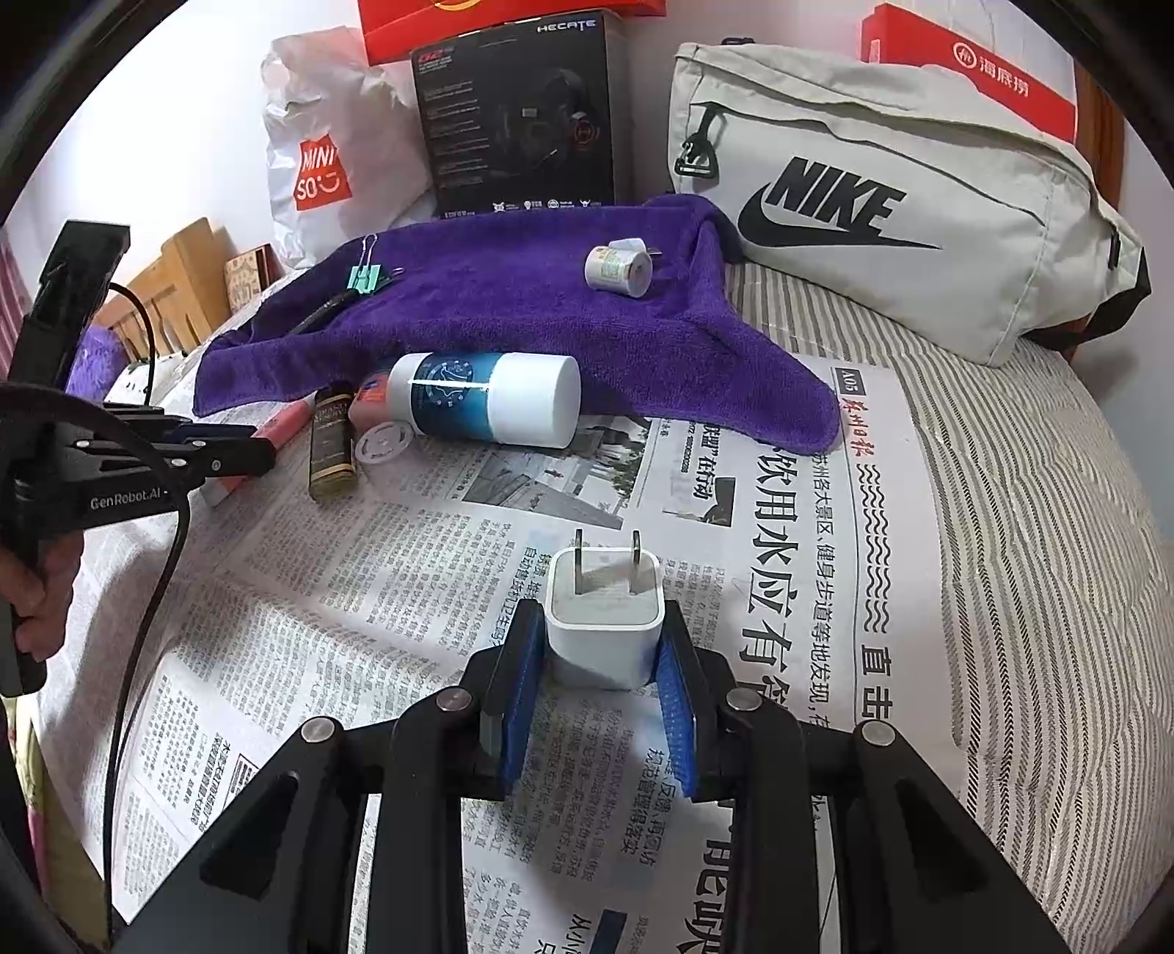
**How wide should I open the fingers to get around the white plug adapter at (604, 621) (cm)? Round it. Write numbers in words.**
Three centimetres.

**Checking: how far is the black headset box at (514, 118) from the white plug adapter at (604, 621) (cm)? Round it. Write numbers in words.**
Forty-six centimetres.

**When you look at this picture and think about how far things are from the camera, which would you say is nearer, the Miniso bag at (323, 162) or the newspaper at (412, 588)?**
The newspaper.

